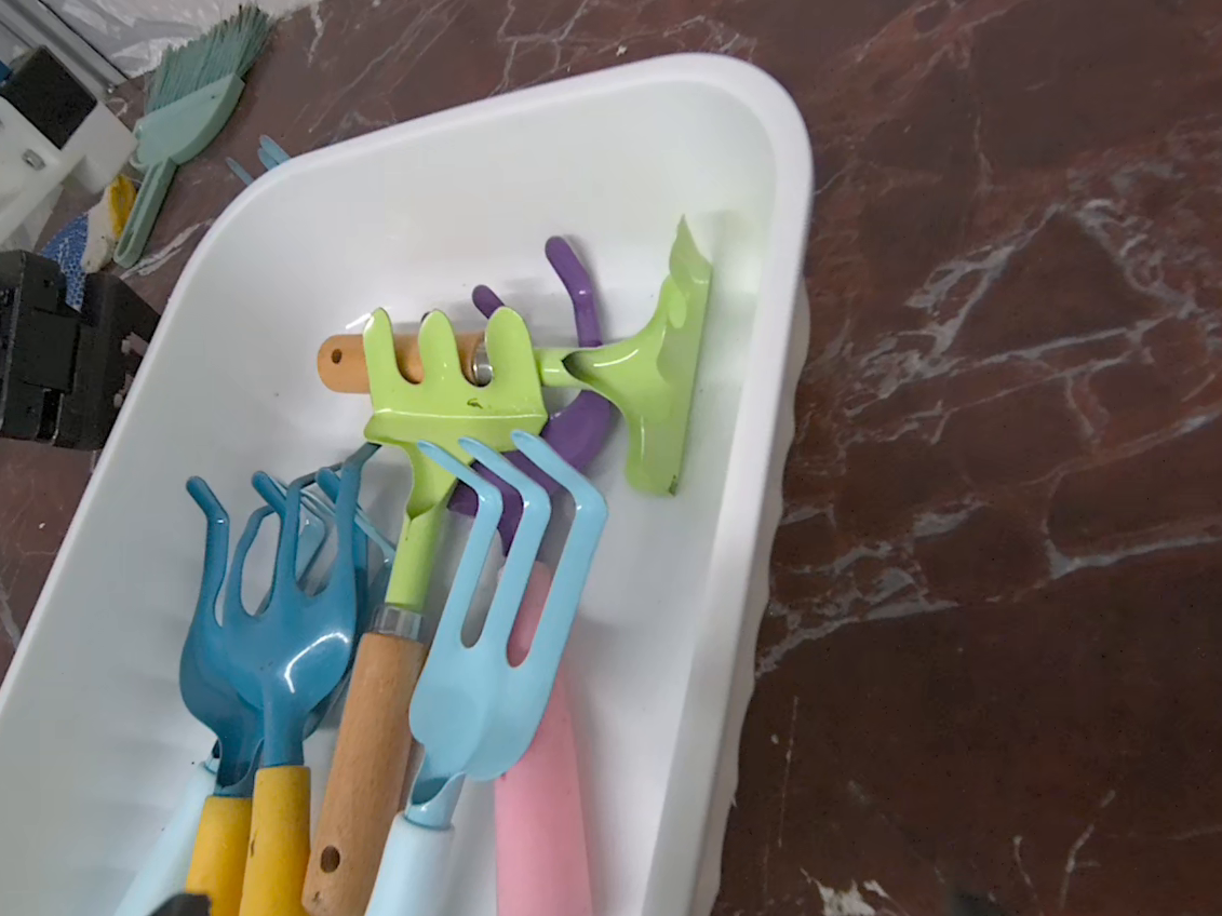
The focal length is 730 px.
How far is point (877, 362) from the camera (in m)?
0.215
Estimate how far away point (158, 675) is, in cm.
28.6
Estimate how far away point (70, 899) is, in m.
0.267
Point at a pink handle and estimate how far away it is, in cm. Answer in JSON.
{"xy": [545, 862], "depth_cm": 18.8}
